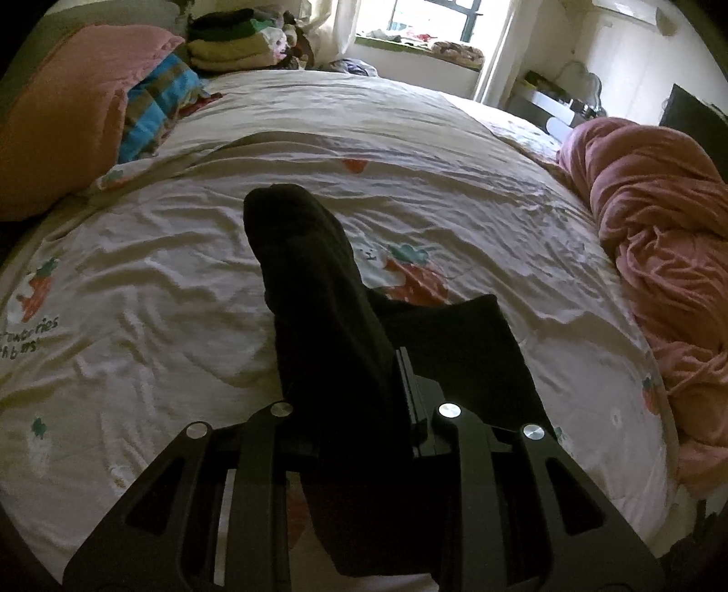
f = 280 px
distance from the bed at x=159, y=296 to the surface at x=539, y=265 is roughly fifty-five centimetres
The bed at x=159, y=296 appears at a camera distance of twenty-six centimetres.
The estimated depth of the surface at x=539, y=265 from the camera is forty centimetres.
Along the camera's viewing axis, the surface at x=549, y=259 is forty-two centimetres out.
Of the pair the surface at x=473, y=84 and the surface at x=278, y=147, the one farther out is the surface at x=473, y=84.
